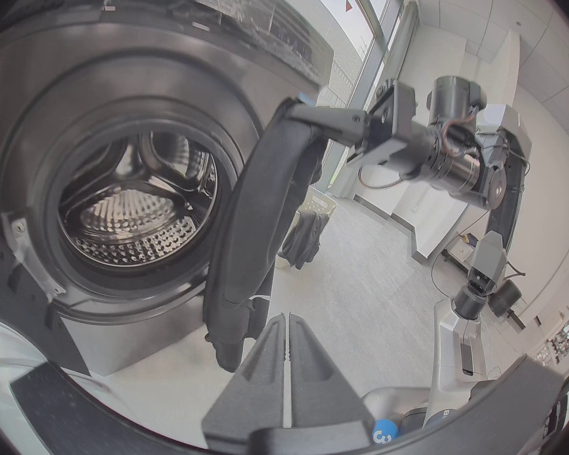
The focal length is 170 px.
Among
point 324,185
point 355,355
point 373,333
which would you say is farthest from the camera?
point 324,185

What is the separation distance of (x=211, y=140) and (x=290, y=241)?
1.790 feet

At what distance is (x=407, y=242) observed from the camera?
180.6cm

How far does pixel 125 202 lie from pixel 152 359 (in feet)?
1.522

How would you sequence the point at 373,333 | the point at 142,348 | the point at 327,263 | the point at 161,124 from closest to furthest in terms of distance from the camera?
the point at 161,124 → the point at 142,348 → the point at 373,333 → the point at 327,263

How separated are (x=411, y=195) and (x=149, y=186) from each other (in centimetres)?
270.8

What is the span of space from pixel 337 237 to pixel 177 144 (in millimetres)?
1220

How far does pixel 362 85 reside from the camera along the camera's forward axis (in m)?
1.372

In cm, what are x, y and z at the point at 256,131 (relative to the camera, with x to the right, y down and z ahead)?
(-4.5, -15.4, 25.5)

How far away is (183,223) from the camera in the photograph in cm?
54.7

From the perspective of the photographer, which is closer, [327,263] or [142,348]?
[142,348]

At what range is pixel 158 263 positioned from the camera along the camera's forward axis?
0.323 metres

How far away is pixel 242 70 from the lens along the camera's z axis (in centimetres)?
16.7

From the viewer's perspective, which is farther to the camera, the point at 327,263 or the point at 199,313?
the point at 327,263

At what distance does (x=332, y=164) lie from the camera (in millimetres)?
1881

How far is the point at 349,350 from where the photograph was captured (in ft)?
1.994

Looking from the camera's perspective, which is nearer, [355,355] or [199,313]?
[199,313]

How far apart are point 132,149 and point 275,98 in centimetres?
36.7

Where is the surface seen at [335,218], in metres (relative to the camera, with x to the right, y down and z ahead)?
(0.486, -0.088, 1.626)

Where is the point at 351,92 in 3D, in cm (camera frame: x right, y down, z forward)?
(70.3, -140.4, 144.1)

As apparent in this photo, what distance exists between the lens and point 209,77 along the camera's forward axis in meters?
0.150

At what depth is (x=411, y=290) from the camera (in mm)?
1077

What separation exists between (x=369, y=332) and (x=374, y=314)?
13.3cm
